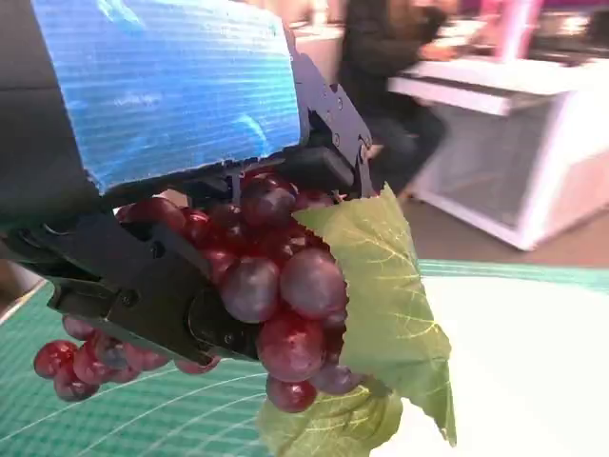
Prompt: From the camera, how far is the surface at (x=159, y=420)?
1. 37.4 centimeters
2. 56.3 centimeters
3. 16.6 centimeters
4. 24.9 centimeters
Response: 4.

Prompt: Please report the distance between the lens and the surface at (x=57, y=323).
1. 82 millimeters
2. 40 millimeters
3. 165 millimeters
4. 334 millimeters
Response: 4.

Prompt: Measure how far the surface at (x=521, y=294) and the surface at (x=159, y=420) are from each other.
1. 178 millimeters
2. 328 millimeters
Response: 2.

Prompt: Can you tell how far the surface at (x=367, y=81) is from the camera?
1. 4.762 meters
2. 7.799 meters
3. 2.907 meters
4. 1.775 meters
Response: 4.

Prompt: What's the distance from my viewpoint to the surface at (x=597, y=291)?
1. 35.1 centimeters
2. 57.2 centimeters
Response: 1.

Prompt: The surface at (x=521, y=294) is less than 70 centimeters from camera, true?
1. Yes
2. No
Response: 1.

